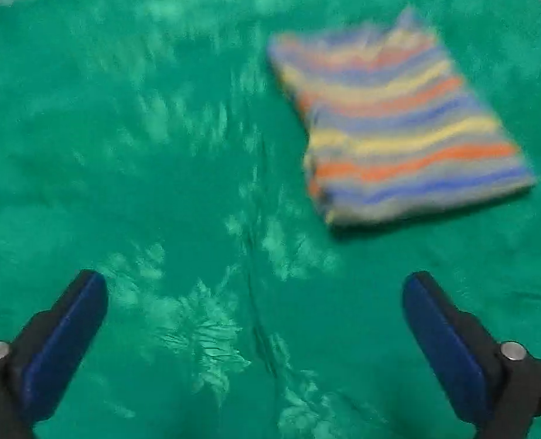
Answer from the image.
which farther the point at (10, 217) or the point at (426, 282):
The point at (10, 217).
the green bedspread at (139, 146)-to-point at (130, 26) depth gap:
6.7 in.
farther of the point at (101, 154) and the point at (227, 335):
The point at (101, 154).
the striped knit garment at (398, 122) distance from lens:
11.8 in.
